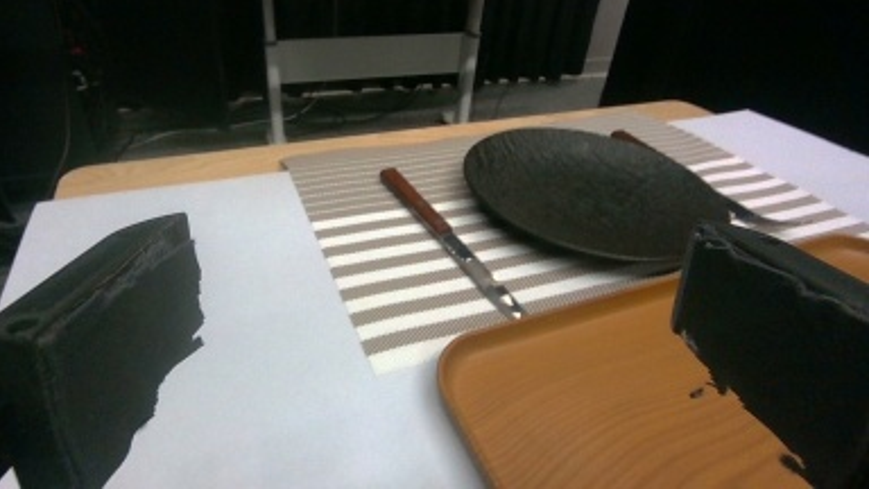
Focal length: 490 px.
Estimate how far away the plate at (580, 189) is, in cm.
38.5
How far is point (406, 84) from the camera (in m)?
2.402
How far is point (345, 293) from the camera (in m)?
0.314
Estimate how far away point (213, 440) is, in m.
0.227
